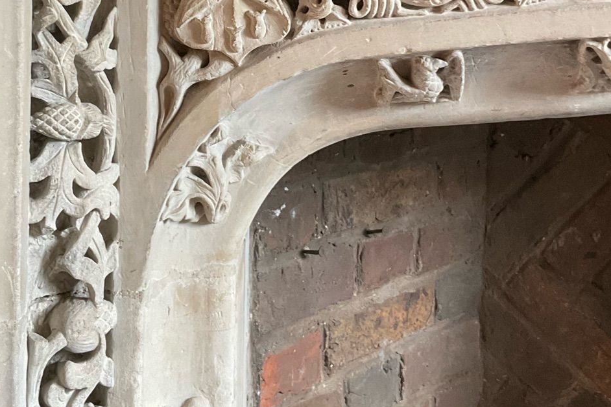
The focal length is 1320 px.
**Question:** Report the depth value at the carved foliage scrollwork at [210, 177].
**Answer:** The carved foliage scrollwork at [210, 177] appears at a camera distance of 4.2 ft.

